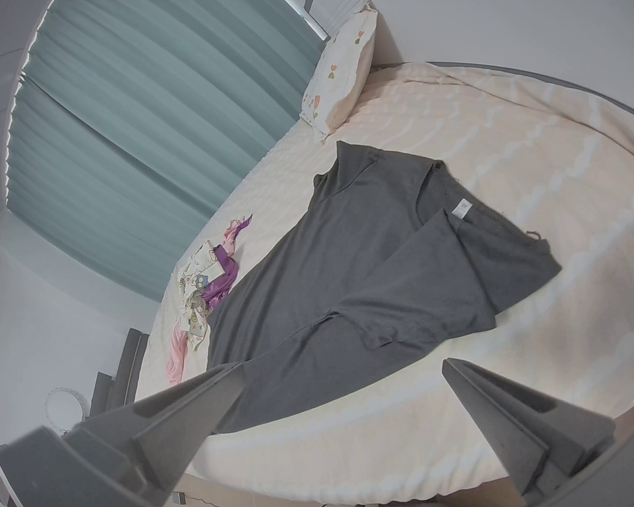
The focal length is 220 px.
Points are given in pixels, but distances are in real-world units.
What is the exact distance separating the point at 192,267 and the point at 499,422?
674mm

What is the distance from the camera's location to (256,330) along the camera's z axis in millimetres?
364

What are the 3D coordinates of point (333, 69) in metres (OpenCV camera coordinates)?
(0.038, -0.544, 0.522)

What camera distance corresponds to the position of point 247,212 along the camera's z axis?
81.1 cm

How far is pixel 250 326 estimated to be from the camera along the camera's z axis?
383 mm

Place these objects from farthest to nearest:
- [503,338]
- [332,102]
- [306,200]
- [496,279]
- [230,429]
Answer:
[332,102], [306,200], [230,429], [496,279], [503,338]

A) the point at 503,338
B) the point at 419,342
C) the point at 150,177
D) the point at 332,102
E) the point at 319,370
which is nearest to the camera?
the point at 503,338

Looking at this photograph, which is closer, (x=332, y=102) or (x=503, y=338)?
(x=503, y=338)

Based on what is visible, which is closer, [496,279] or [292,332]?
[496,279]

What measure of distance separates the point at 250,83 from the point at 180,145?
688 millimetres

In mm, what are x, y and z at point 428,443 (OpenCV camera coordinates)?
(86, 153, 123)

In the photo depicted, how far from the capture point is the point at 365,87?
24.81 inches

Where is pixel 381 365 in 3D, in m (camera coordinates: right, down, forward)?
(0.061, 0.108, 0.188)

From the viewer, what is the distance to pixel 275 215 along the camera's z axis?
0.583 metres

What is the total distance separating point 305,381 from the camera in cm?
24.1

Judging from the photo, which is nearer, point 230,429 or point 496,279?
point 496,279

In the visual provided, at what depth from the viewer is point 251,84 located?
48.66 inches

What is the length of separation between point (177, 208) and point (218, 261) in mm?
1544

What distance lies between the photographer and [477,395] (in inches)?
2.16

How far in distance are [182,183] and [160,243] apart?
681mm

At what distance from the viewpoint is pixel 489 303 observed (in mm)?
141

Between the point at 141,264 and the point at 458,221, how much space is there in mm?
2742

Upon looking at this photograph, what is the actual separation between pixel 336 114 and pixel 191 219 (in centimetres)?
170.6
